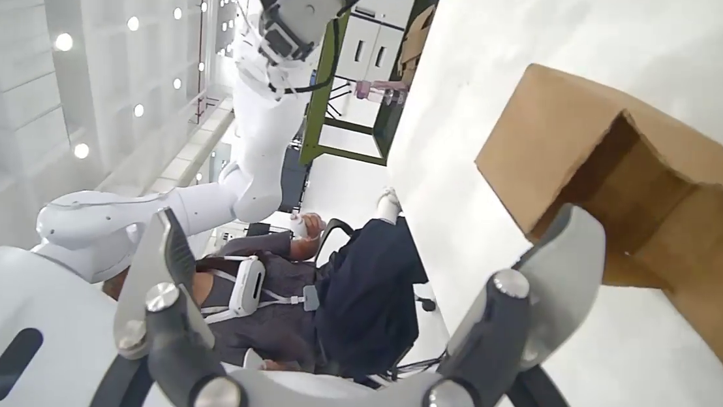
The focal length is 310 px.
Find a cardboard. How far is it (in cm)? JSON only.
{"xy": [419, 28], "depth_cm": 97.7}
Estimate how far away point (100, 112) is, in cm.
439.0
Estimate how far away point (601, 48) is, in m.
0.23
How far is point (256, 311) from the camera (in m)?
0.85
